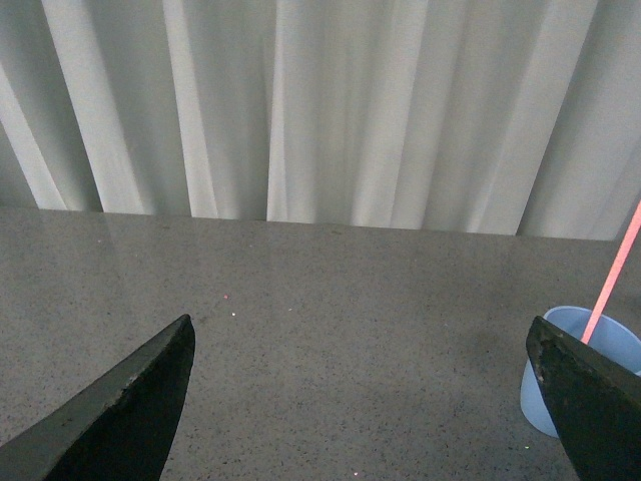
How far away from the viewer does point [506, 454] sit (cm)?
34.9 cm
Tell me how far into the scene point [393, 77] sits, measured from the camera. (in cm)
53.7 cm
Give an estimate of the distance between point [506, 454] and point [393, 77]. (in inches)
18.0 in
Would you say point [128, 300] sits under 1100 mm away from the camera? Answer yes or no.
yes
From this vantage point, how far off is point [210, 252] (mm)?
603 mm
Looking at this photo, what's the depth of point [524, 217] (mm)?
688 mm
